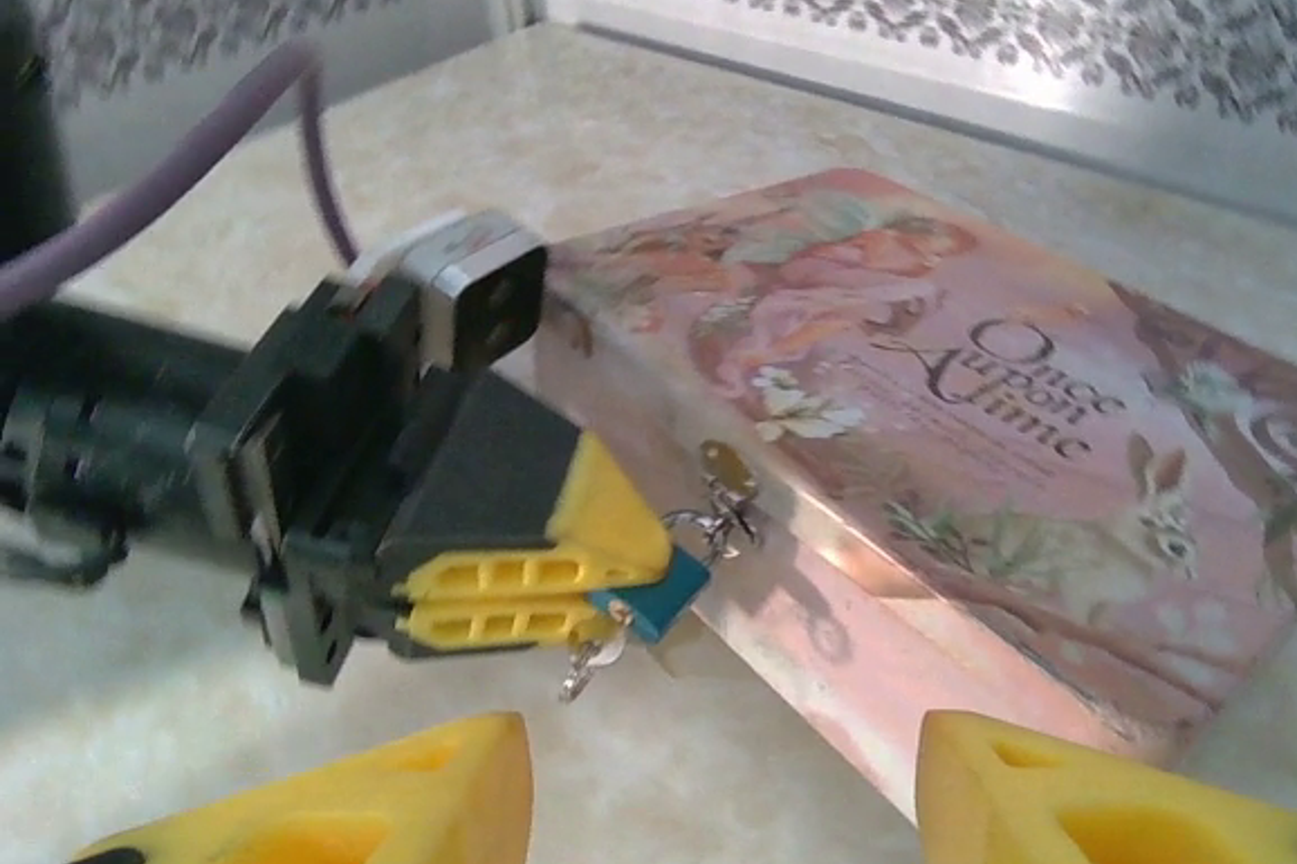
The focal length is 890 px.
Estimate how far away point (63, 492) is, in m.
0.200
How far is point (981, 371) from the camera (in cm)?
27.4
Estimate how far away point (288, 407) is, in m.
0.187
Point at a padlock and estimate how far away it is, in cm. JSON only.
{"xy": [669, 598], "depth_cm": 22.4}
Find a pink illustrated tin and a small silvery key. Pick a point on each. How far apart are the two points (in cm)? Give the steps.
Pink illustrated tin: pixel (986, 436), depth ≈ 24.7 cm
Small silvery key: pixel (589, 665), depth ≈ 23.7 cm
Gap in the image plane ≈ 12.6 cm
Depth gap = 24.7 - 23.7 = 1.0 cm
Distance = √(gap in the image plane² + depth gap²) = √(12.6² + 1.0²) = 12.6 cm
